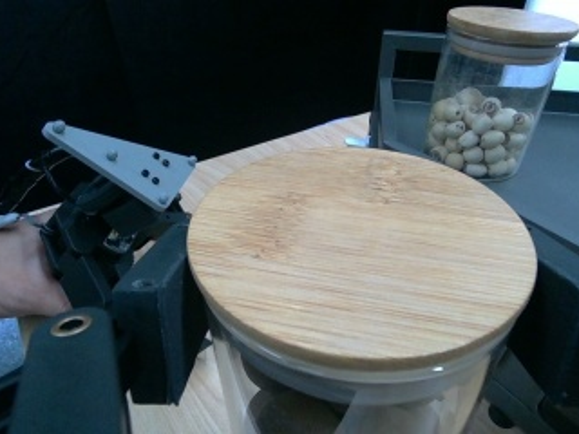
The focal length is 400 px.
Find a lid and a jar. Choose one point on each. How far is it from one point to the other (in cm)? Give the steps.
Lid: pixel (362, 255), depth ~ 7.0 cm
Jar: pixel (505, 42), depth ~ 17.7 cm
Gap across the image ~ 11.6 cm
Depth gap = 17.7 - 7.0 = 10.7 cm
Total distance = sqrt(gap across the image**2 + depth gap**2) = sqrt(11.6**2 + 10.7**2) = 15.8 cm
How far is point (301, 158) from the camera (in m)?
0.10
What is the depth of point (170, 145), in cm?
112.3
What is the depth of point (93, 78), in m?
0.92
